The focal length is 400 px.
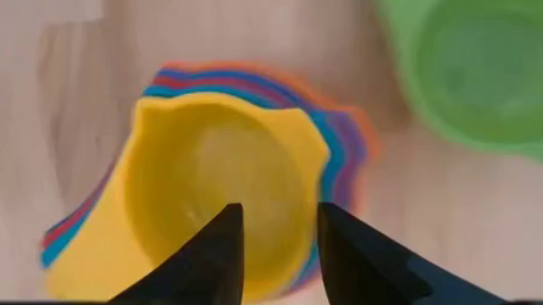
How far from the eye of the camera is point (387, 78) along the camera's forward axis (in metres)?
0.167

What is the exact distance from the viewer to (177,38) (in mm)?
183

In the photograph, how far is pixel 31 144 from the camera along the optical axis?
21.6 centimetres

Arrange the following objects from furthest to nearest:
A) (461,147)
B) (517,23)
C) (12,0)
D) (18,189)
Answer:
(18,189) > (12,0) > (461,147) > (517,23)

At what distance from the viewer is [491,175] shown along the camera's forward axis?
16.6 cm

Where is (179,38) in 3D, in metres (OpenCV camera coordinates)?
(-0.043, -0.053, 0.182)

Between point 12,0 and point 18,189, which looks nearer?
point 12,0

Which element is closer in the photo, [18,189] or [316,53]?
[316,53]

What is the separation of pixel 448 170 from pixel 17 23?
22.5 centimetres

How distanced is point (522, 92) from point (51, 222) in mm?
239

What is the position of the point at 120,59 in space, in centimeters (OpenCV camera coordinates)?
(-7.5, -4.6, 19.2)

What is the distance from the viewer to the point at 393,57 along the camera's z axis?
164 millimetres

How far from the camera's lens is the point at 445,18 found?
0.137 meters

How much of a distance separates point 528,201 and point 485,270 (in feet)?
0.113

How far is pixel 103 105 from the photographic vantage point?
0.655 ft

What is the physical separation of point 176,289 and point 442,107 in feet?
0.387

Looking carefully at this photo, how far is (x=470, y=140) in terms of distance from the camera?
134 mm

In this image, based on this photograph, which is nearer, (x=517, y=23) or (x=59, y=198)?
(x=517, y=23)

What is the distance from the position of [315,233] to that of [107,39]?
0.143 m

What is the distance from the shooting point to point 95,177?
21.0cm

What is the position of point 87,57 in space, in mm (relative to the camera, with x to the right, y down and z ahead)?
(-94, -48, 196)

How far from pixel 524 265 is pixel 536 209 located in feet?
0.082

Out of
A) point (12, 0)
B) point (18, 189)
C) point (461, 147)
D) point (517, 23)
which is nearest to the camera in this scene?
point (517, 23)
